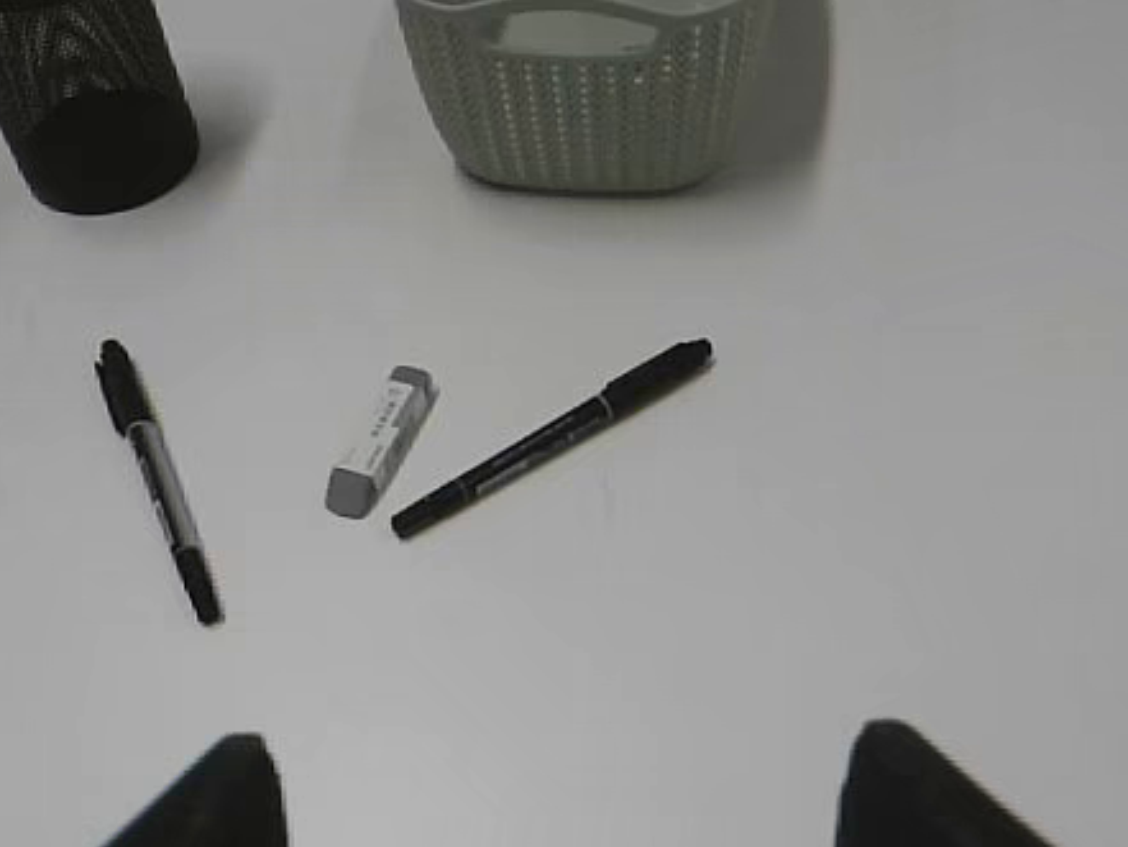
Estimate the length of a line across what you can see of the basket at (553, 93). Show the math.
Physical size ≈ 12.8 cm
Edges: (423, 94), (748, 94)
Size in pixels = 748 - 423 = 325 px
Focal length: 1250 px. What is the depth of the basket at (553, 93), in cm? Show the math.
Depth = focal length × physical size / size in pixels = 1250 × 12.8 / 325 = 49.2 cm
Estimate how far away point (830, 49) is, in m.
0.576
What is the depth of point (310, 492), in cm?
44.4
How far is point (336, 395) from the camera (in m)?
0.471
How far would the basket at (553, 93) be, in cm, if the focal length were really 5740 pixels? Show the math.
Depth = focal length × physical size / size in pixels = 5740 × 12.8 / 325 = 226.1 cm
